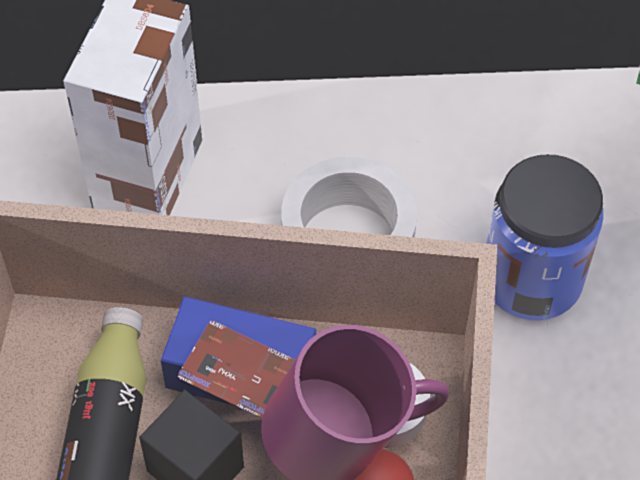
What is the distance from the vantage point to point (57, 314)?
1.22 m

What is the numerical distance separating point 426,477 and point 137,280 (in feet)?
0.87

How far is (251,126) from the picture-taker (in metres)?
1.31

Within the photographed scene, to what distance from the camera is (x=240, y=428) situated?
116.7 centimetres

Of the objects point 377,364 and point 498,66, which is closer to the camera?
point 377,364

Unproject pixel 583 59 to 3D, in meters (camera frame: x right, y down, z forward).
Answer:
(0.311, -0.213, 1.839)

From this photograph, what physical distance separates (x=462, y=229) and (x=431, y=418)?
172 mm

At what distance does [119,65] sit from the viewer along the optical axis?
3.689ft

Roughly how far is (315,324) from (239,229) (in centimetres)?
13.0

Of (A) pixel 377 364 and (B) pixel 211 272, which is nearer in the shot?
(A) pixel 377 364

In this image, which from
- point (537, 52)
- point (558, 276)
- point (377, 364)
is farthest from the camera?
point (537, 52)

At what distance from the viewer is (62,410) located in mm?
1173

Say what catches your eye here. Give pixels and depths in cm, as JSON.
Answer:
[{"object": "block", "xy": [191, 443], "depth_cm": 109.1}, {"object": "card", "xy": [235, 368], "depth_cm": 113.2}]

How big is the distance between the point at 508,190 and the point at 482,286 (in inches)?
3.25

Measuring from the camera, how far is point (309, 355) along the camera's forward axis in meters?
1.04

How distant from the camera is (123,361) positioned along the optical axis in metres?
1.14

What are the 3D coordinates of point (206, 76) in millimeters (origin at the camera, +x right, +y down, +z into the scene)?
(-133, -192, 1829)

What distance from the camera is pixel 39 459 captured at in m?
1.15
